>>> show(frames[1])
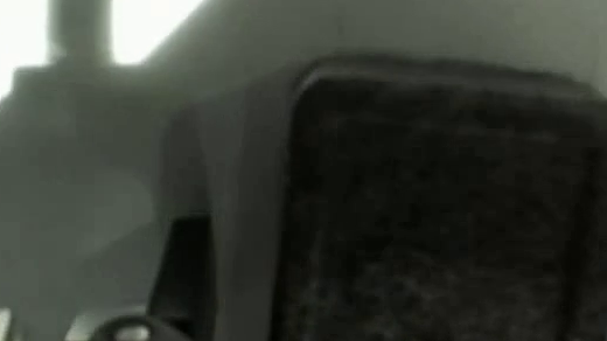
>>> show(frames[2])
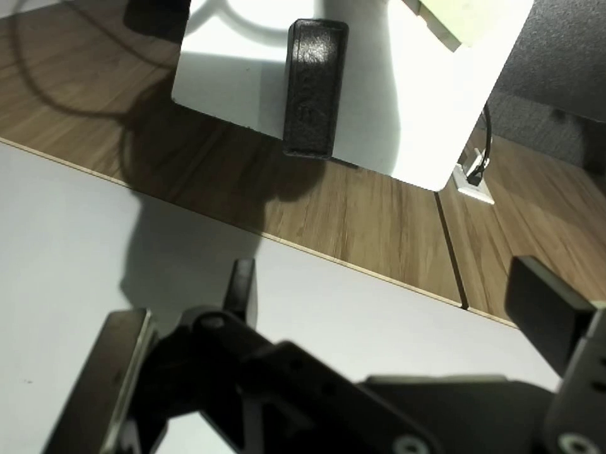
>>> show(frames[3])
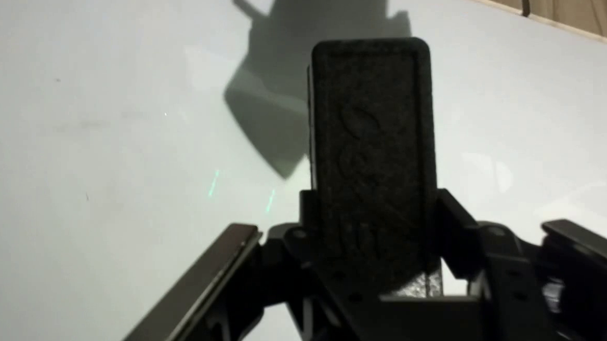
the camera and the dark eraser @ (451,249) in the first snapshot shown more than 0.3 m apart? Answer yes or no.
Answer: no
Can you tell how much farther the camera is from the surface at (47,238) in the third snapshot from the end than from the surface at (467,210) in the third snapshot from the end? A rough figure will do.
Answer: approximately 0.02 m
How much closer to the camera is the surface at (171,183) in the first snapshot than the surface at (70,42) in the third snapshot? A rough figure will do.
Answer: 0.18 m
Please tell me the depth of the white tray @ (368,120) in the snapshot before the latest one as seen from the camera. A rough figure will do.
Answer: approximately 0.47 m
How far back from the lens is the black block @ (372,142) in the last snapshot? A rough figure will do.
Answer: approximately 0.15 m
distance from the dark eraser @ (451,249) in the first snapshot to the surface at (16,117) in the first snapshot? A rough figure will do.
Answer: approximately 0.08 m
